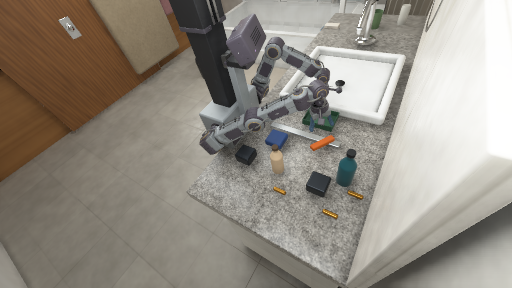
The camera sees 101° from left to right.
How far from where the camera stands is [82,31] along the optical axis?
2.761 metres

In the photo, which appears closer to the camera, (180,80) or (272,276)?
(272,276)

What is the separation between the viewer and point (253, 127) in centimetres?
84.8

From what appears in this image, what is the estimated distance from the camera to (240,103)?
3.277ft

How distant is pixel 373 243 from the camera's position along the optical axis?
18.64 inches

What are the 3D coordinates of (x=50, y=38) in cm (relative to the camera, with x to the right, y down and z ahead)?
(-244.6, -125.6, 253.4)

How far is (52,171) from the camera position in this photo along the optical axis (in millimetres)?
2586

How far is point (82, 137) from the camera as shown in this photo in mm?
2930

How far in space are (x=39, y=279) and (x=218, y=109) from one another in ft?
7.176

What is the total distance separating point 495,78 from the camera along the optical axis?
0.201m

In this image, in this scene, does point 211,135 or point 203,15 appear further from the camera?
point 211,135

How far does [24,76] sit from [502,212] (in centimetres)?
377.1

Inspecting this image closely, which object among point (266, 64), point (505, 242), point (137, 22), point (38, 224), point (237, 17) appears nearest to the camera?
point (505, 242)

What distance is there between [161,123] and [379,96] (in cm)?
256.0

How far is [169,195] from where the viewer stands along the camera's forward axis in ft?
6.842

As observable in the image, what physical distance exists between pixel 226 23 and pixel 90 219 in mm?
3485

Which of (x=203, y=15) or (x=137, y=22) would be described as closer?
(x=203, y=15)

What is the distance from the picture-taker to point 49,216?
216.0 centimetres

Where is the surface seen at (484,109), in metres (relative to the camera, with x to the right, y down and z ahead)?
(0.202, -0.030, 0.188)

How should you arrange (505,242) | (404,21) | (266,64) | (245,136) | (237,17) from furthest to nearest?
(237,17) > (404,21) > (245,136) > (266,64) > (505,242)

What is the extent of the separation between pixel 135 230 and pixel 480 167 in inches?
89.46

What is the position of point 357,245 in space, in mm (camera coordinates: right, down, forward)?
(357, 357, 748)

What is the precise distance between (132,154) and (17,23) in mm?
1806
